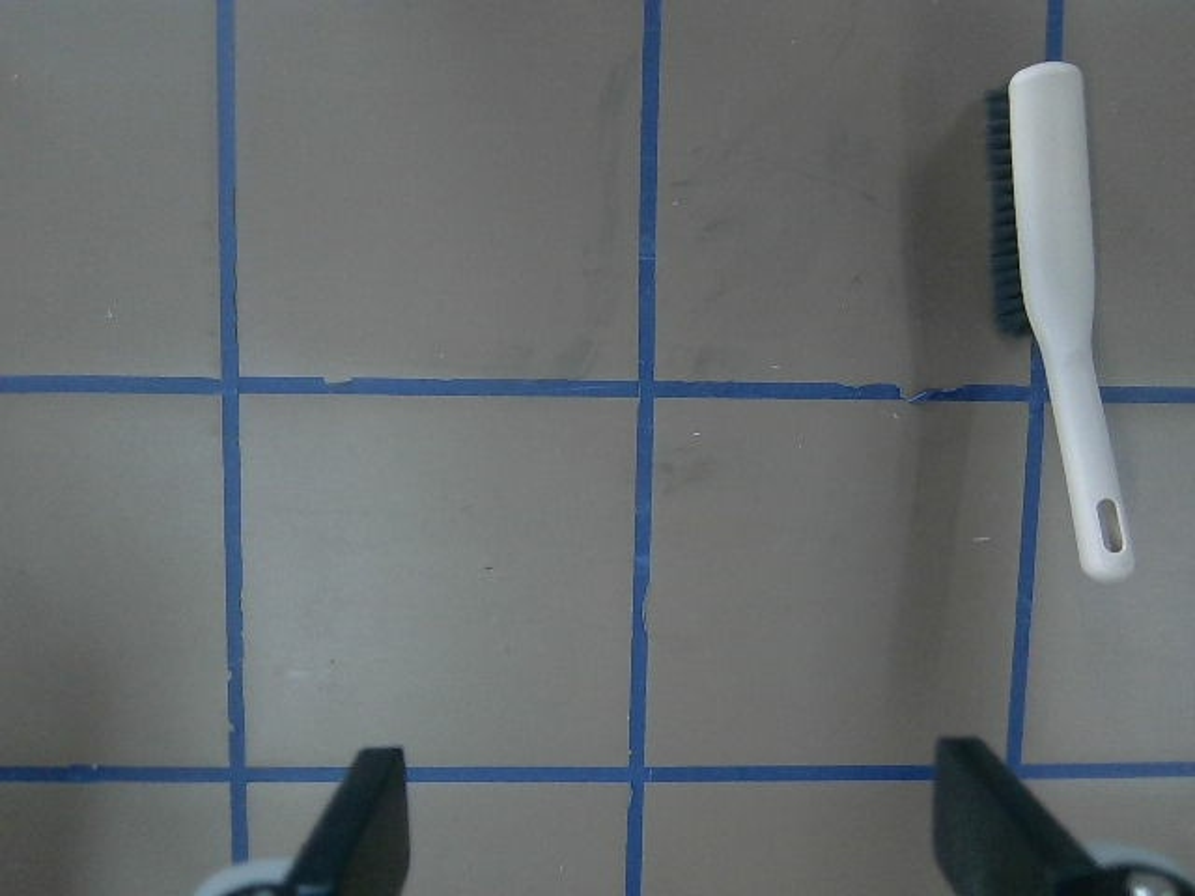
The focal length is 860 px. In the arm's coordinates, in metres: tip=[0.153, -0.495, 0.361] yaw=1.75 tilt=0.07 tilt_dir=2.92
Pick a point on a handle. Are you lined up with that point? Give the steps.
Handle: at (1096, 504)
Where the gripper would land: (608, 524)
Offset right in the image ≈ 0.254 m
Offset up in the image ≈ 0.014 m
Image right, in the arm's axes = (cos(yaw), sin(yaw)) = (cos(1.75), sin(1.75)) = (-0.178, 0.984)
Image up, in the arm's axes = (-sin(yaw), cos(yaw)) = (-0.984, -0.178)
Move = offset right × image right + offset up × image up = 0.254 × (-0.178, 0.984) + 0.014 × (-0.984, -0.178) = (-0.059, 0.247) m
Goal = tip + move = (0.153, -0.495) + (-0.059, 0.247) = (0.094, -0.248) m
Length of the move = √((-0.059)² + 0.247²) = 0.254 m
Lined up (within 0.02 m)? 0.254 ≥ 0.02, so no
